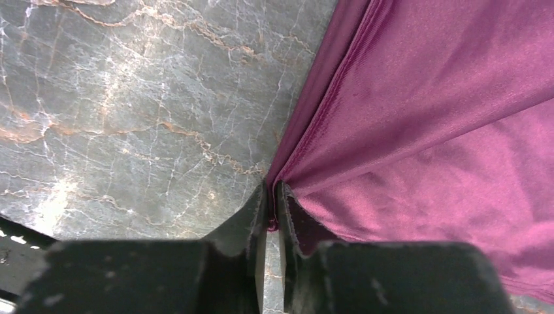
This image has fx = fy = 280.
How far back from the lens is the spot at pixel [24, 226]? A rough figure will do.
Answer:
approximately 15 cm
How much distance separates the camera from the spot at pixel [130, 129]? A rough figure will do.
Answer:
approximately 14 cm
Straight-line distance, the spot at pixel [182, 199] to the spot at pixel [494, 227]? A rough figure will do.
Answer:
approximately 19 cm
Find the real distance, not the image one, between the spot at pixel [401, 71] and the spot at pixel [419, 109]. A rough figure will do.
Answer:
approximately 2 cm
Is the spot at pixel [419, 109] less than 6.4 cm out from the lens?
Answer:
no
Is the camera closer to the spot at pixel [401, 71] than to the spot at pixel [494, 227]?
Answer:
yes
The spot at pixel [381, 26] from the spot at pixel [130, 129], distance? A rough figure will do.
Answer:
approximately 13 cm
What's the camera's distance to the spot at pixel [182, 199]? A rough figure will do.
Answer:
approximately 15 cm
